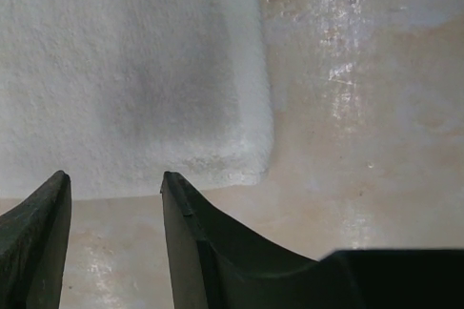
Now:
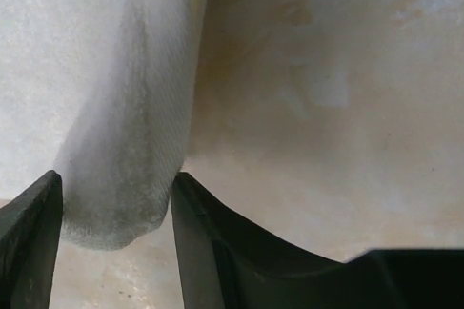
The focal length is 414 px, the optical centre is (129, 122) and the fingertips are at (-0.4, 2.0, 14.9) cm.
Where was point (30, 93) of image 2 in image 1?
[5, 82]
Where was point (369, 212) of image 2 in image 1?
[292, 192]
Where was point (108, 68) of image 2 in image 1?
[107, 56]
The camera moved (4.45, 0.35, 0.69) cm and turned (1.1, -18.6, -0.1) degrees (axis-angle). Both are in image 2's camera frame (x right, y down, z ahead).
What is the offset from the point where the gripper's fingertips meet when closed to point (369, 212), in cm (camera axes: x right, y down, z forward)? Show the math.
Same point in image 1: (292, 192)
Lens distortion: small
Without the rotation = (292, 192) rotated by (-1.1, 18.6, 0.1) degrees = (478, 217)
Disparity in x = 478 - 369 = 109 px
Pixels from centre = 478 - 129 = 349 px
Depth = (focal length * move right - pixels from centre * move ahead) / disparity = (414 * 4.45 - 349 * 0.69) / 109 = (1842.3 - 240.81) / 109 = 1601.49 / 109 = 14.7 cm
Right of the camera = (x - centre x) * depth / focal length = (369 - 129) * 14.7 / 414 = 8.5 cm
Down from the camera = (y - centre y) * depth / focal length = (212 - 122) * 14.7 / 414 = 3.2 cm
Offset = (right, down, depth) - fingertips = (8.5, 3.2, 14.7) - (-0.4, 2.0, 14.9) = (8.9, 1.2, -0.2) cm
Would closing now pinch that exact spot? no
